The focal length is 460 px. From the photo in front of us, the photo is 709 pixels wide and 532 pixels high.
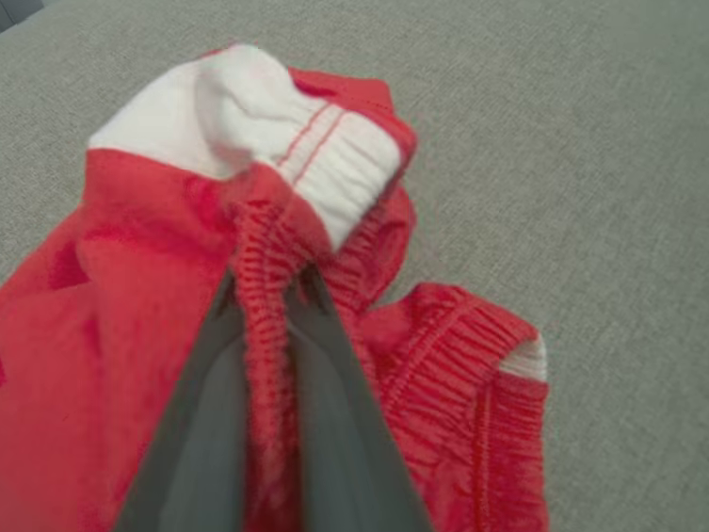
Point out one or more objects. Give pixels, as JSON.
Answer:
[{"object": "bunched garment", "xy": [106, 321]}]

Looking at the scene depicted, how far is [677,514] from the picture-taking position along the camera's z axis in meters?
0.167

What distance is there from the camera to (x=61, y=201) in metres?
0.173

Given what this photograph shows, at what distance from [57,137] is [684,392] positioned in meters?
0.269

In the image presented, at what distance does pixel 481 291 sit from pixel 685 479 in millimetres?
84

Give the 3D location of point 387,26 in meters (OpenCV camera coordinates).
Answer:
(0.018, -0.126, 0.239)

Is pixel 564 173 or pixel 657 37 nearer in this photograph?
pixel 564 173

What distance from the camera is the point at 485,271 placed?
18.5cm

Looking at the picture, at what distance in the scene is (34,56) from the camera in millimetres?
220

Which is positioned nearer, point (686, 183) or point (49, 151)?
point (49, 151)

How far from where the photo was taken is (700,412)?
18.0cm

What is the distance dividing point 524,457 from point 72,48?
280mm

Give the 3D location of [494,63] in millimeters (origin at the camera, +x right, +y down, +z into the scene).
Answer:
(68, -99, 232)

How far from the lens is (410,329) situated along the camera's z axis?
0.139 metres

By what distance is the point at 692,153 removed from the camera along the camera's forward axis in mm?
225

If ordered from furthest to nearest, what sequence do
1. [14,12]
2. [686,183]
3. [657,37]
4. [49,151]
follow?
[14,12] → [657,37] → [686,183] → [49,151]

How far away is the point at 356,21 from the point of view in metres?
0.239

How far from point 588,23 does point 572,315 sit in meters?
0.167
